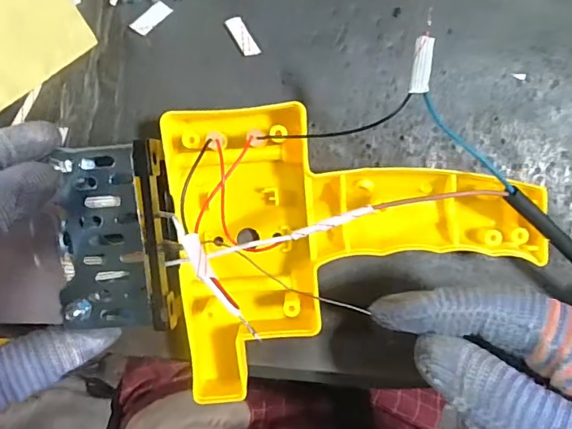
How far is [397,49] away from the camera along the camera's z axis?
22.7 cm

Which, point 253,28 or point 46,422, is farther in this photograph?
point 46,422

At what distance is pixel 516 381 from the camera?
17.1cm

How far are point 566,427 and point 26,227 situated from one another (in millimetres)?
215

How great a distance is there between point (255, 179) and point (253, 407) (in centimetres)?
22.1

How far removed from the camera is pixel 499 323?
17.9 cm

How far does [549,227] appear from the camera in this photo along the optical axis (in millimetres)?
200

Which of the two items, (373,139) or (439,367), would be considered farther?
(373,139)

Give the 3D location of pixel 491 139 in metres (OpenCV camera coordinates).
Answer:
(0.098, -0.036, 0.234)

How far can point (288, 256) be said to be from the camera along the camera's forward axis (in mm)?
226

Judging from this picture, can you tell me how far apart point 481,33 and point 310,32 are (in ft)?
0.26

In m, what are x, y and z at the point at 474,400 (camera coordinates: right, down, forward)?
(0.067, 0.066, 0.174)

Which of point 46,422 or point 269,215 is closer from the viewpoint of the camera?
point 269,215

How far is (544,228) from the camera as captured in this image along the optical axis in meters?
0.20

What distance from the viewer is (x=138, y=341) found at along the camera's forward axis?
0.23m

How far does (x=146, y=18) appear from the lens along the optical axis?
216mm

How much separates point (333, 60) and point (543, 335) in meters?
0.14

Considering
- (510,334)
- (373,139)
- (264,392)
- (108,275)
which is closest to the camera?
(510,334)

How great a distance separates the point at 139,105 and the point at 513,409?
19.4cm

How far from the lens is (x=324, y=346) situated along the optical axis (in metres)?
0.24

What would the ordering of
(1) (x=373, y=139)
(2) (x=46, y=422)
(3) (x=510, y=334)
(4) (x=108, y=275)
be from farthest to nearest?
(2) (x=46, y=422) > (1) (x=373, y=139) > (4) (x=108, y=275) > (3) (x=510, y=334)

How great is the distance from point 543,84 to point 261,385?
0.940ft

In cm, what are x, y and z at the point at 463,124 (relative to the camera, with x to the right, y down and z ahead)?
(8.3, -4.2, 23.2)
